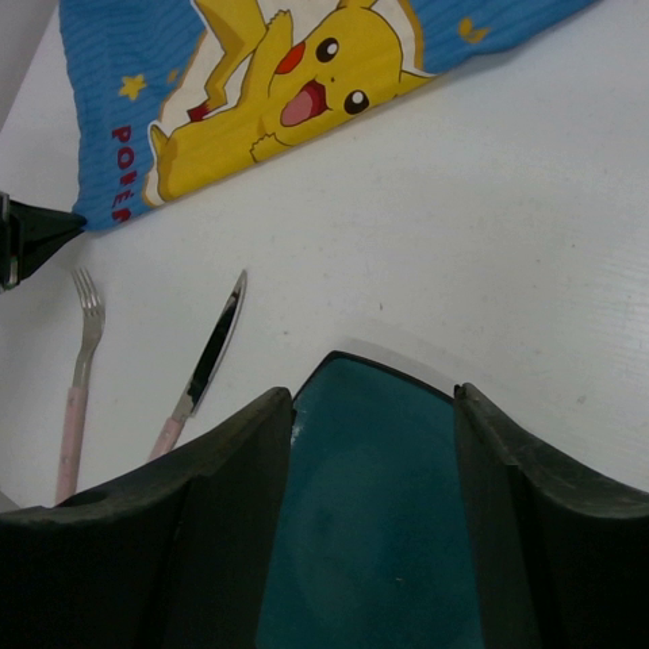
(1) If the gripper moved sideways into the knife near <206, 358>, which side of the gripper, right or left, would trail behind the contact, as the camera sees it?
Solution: Right
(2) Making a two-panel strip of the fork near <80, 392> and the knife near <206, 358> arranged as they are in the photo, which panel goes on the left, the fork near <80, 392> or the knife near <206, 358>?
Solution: The fork
